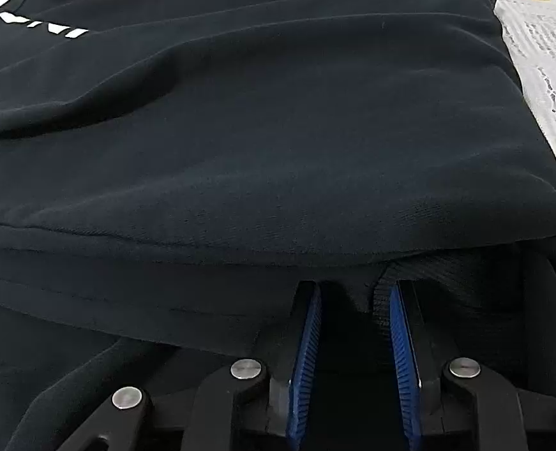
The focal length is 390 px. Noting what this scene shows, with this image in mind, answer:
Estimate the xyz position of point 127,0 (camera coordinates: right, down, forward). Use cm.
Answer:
(-12.9, -17.1, 26.1)

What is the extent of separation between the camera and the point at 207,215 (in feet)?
0.381

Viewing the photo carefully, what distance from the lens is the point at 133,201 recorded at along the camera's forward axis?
12.5cm

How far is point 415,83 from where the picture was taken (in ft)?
0.493

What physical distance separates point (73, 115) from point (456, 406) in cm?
20.3

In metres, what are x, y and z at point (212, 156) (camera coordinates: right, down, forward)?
(-0.025, -0.025, 0.144)

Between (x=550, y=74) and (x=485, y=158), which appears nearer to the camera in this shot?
(x=485, y=158)

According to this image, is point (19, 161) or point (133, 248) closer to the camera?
point (133, 248)

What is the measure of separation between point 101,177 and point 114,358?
0.073 metres

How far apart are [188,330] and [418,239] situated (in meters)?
0.080

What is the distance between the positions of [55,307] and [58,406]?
0.040 m

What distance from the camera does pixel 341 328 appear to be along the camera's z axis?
116 millimetres

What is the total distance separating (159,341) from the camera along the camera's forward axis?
0.128m

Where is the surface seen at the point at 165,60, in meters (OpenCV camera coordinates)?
(-0.059, -0.079, 0.177)

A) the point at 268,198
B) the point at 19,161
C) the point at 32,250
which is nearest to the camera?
the point at 268,198

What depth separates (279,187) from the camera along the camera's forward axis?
117mm

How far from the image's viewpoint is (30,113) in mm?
184

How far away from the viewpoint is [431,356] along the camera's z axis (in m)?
0.080

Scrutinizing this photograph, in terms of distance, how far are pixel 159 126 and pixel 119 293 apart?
0.074m

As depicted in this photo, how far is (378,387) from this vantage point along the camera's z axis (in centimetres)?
11.4

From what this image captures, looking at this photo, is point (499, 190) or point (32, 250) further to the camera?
point (32, 250)

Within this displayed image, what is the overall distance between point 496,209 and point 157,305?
11.2cm

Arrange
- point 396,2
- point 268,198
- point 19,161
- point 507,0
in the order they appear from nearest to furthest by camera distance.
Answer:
point 268,198 < point 19,161 < point 396,2 < point 507,0
